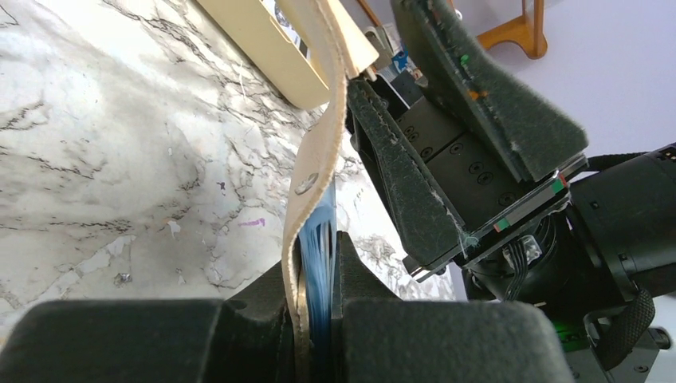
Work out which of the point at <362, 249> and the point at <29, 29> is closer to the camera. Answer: The point at <29, 29>
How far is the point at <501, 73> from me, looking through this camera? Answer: Around 9.4 cm
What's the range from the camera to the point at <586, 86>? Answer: Around 69.0 cm
